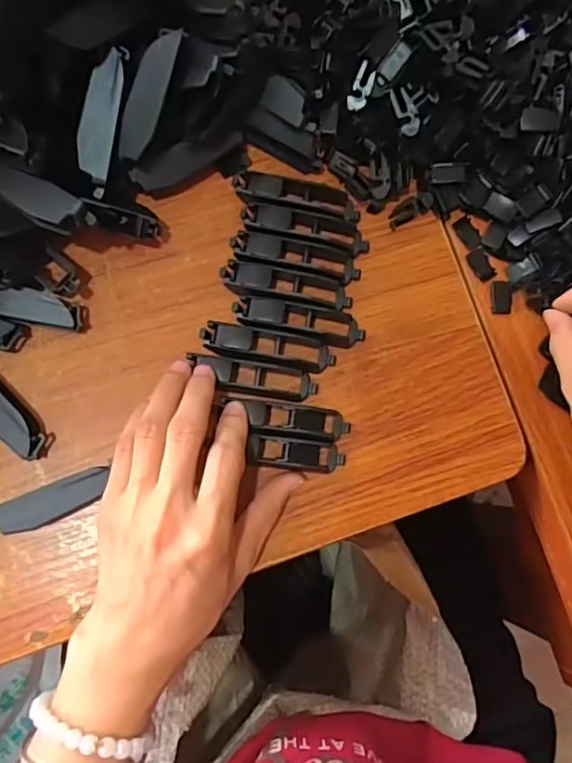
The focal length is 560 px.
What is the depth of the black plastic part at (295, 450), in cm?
31.2
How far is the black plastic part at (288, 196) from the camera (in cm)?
33.4
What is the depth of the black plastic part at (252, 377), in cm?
31.5
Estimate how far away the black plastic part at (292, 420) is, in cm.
31.4
